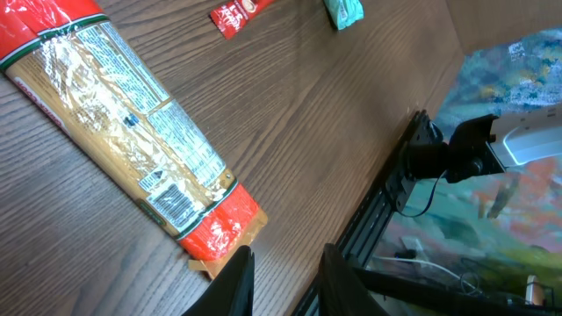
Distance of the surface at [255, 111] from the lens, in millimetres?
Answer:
The camera is 346 millimetres from the surface at [255, 111].
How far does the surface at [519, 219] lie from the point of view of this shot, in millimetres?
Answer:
Roughly 1069 millimetres from the viewpoint.
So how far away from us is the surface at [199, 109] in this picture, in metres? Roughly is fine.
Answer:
About 0.30 metres.
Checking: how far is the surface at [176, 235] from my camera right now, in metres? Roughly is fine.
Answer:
Around 0.26 metres.
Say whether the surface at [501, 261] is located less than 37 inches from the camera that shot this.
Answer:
No
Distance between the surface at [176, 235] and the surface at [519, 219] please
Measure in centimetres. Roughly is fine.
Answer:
Best guess: 130 centimetres.
